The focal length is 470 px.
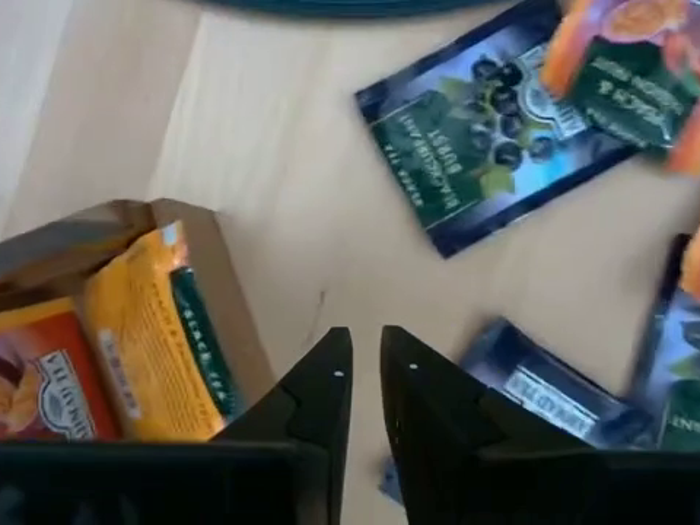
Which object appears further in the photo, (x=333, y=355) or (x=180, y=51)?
(x=180, y=51)

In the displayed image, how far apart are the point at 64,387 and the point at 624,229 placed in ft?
0.631

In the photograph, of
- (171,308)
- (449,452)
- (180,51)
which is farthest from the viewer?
(180,51)

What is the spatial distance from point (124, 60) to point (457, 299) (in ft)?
0.483

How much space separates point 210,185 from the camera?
6.57 inches

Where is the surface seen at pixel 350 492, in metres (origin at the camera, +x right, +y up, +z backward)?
(0.000, -0.085, -0.174)

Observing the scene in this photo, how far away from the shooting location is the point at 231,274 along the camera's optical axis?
164 mm

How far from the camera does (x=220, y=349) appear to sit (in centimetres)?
12.7

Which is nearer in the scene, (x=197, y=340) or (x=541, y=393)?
(x=197, y=340)

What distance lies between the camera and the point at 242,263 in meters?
0.169

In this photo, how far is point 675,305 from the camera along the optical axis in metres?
0.172

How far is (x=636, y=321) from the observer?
0.575 feet

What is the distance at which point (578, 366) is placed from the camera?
17.5cm

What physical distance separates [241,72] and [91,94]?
5.5cm

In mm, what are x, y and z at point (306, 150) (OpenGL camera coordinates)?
(-16, 40, -168)

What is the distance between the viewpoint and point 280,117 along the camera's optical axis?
16.7 centimetres

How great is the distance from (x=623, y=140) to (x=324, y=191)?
0.102m
